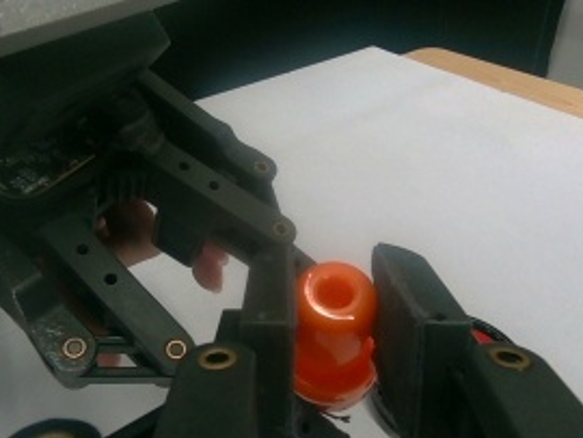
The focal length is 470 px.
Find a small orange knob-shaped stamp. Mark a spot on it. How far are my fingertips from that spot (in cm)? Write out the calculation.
Where the fingertips would meet: pixel (329, 285), depth ~ 11.2 cm
Small orange knob-shaped stamp: pixel (335, 294), depth ~ 9.8 cm
Ahead = object depth - fingertip depth = 9.8 - 11.2 = -1.4 cm
Right of the fingertips ~ 0.0 cm
Down from the fingertips ~ 0.1 cm
Straight-line distance = sqrt(ahead**2 + right**2 + down**2) = sqrt((-1.4)**2 + 0.0**2 + 0.1**2) = 1.4 cm
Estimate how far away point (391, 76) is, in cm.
49.8
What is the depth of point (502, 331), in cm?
23.2
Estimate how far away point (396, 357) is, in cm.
8.4
